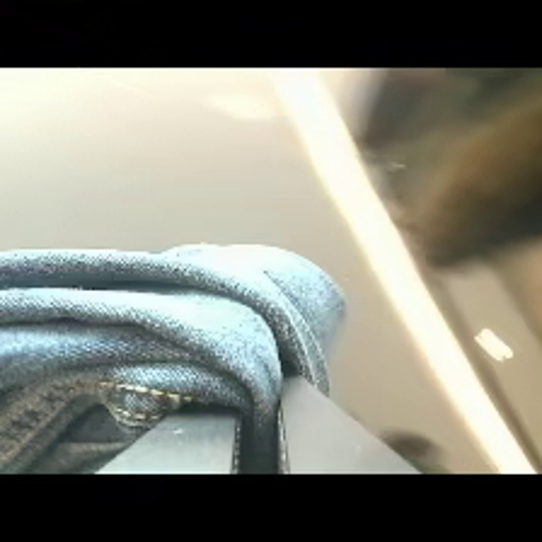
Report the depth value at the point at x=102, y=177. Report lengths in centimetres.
Estimated at 62.7 cm.
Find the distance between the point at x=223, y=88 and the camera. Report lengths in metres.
0.746 m, roughly.
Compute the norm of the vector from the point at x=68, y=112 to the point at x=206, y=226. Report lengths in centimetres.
~20.5 cm
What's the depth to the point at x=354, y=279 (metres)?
I'd say 0.664 m.
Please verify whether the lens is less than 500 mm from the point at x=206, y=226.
no
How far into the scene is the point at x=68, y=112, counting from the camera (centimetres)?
Looks like 65.5 cm.
